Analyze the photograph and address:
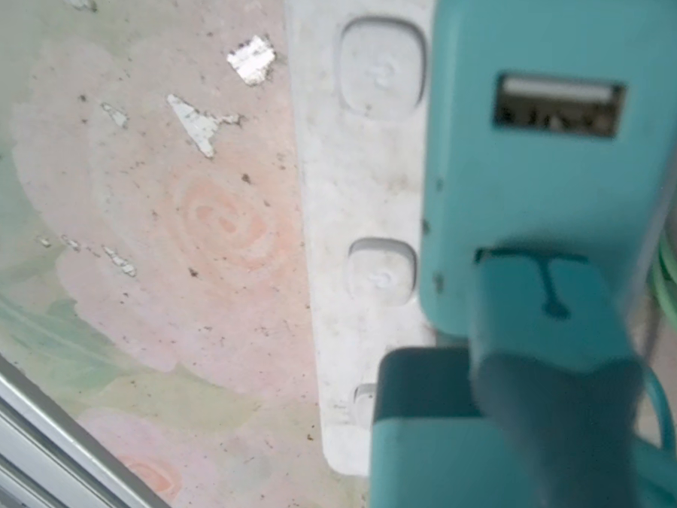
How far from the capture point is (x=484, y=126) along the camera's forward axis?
6.5cm

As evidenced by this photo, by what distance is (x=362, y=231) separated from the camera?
10.9 centimetres

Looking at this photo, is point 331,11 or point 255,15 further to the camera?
point 255,15

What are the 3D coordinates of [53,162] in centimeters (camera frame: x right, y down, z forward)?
(-7.7, -2.3, 16.3)

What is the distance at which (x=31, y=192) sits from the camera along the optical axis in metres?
0.171

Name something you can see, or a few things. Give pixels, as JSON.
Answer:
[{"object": "USB cable", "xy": [545, 310]}, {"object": "teal adapter", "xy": [490, 193]}]

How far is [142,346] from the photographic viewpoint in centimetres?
19.5

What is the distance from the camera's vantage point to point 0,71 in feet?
0.500

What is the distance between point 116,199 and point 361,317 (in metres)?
0.087

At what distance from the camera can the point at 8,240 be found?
0.601 feet

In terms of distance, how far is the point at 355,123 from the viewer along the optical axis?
98 millimetres

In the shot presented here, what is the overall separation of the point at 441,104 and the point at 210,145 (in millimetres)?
94

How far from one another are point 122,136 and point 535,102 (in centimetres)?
12.2

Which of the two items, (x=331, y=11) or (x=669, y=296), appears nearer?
(x=331, y=11)

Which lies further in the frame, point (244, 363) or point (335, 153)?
point (244, 363)

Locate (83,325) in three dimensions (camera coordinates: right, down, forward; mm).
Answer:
(-84, 24, 196)

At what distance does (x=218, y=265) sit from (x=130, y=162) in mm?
36

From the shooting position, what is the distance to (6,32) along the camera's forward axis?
14.6cm
